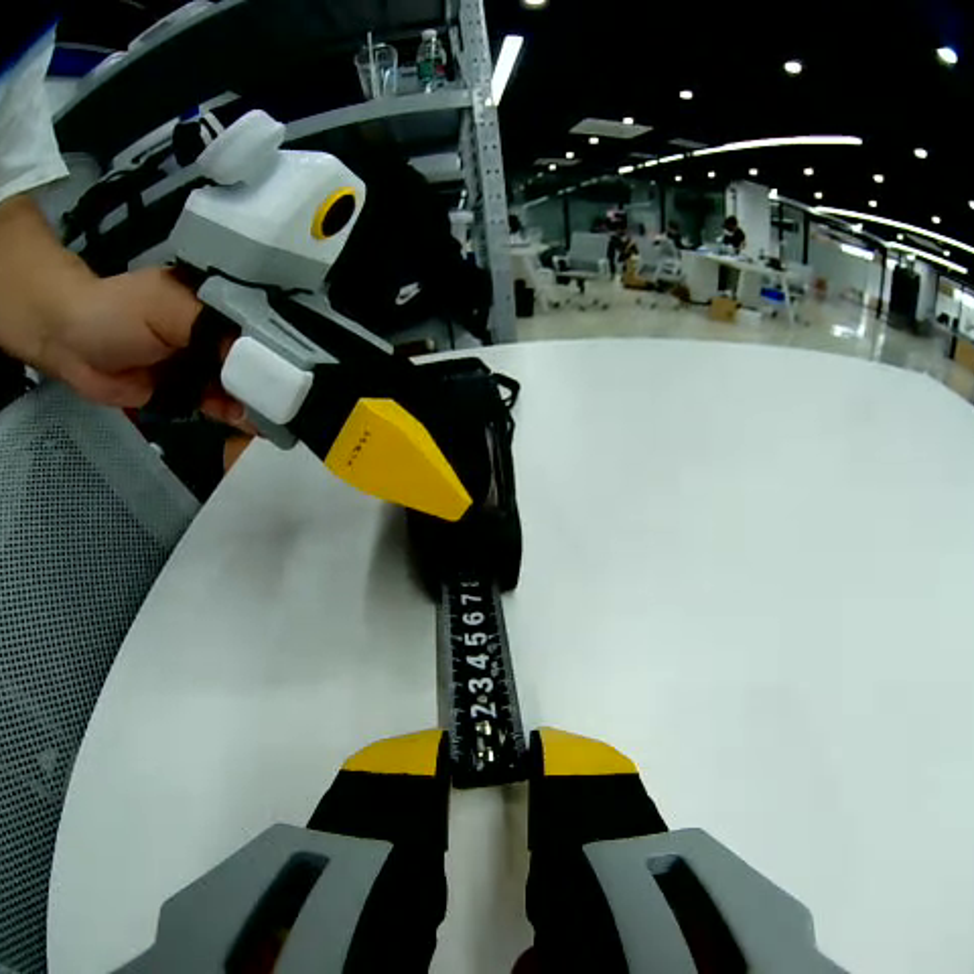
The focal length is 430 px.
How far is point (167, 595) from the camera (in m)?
0.205
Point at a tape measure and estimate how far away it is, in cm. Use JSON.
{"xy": [488, 735], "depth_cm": 10.9}
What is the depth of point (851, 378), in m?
0.418
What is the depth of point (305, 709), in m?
0.150
